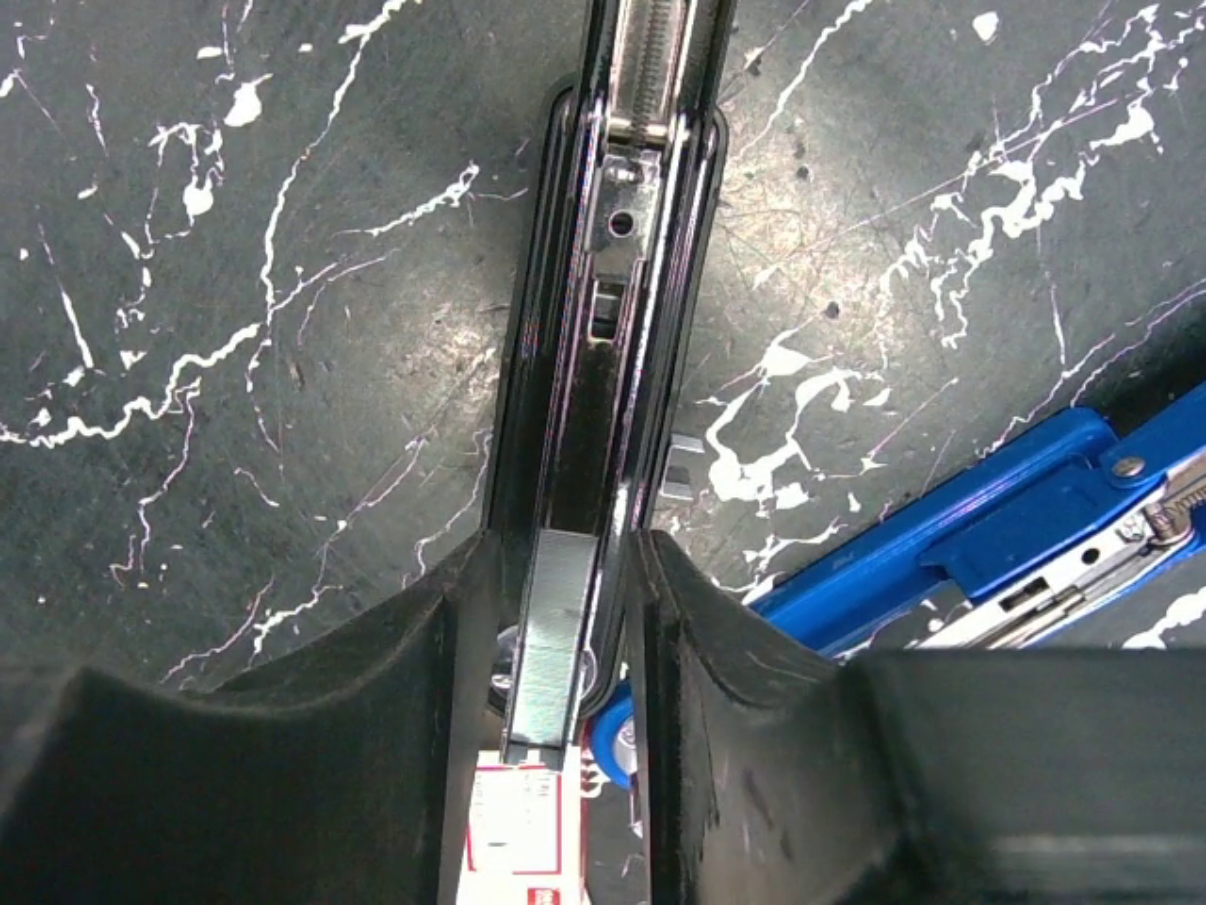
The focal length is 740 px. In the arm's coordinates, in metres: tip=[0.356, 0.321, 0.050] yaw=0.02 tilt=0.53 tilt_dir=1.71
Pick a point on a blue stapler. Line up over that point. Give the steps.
Blue stapler: at (1069, 517)
Where the gripper would land: (565, 535)
Gap right in the image ≈ 0.104 m
Gap up in the image ≈ 0.005 m
Image right, in the arm's axes = (cos(yaw), sin(yaw)) = (cos(0.02), sin(0.02)) = (1.000, 0.020)
Image up, in the arm's axes = (-sin(yaw), cos(yaw)) = (-0.020, 1.000)
Move = gap right * image right + gap up * image up = 0.104 * (1.000, 0.020) + 0.005 * (-0.020, 1.000) = (0.104, 0.007) m
New position = tip + move = (0.356, 0.321) + (0.104, 0.007) = (0.460, 0.328) m
Length of the move = sqrt(0.104^2 + 0.007^2) = 0.104 m
Already lined up (within 0.02 m)? 0.104 >= 0.02, so no
